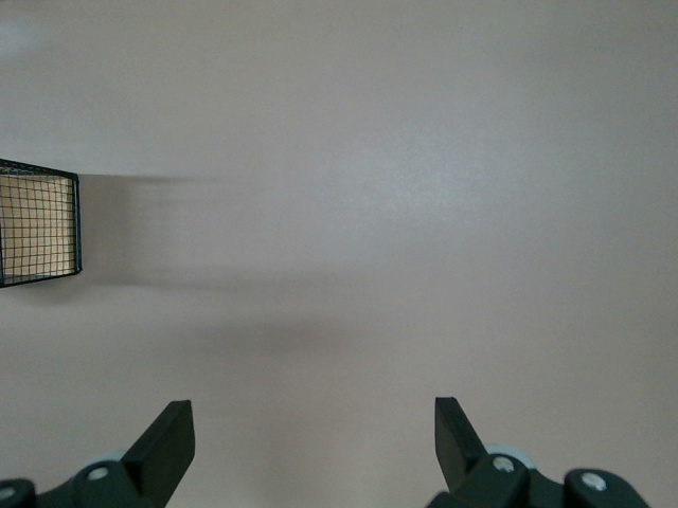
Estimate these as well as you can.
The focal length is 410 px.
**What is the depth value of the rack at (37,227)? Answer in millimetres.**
Roughly 611 millimetres.

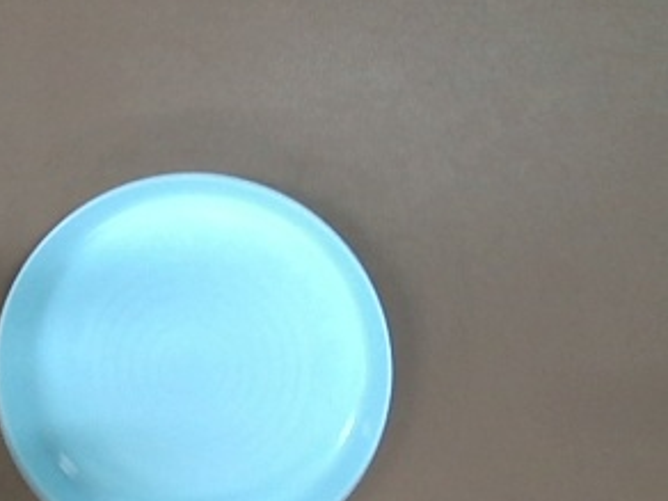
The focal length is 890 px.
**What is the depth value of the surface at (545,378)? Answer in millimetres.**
Roughly 435 millimetres.

